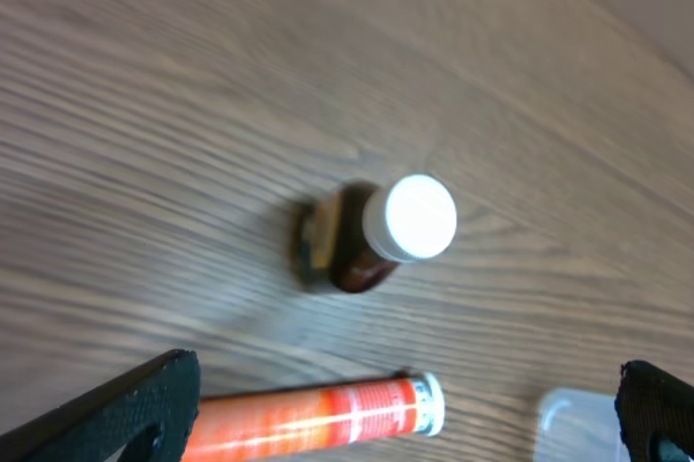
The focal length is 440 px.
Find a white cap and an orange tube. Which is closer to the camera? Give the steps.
White cap: at (409, 212), depth ≈ 15.3 cm
Orange tube: at (250, 427), depth ≈ 19.6 cm
Comparison: 15.3 < 19.6
Answer: white cap
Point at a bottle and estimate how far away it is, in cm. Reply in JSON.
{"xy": [376, 227], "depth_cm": 15.4}
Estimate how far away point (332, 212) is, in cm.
19.0
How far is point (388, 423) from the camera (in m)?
0.224
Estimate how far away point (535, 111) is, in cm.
35.1
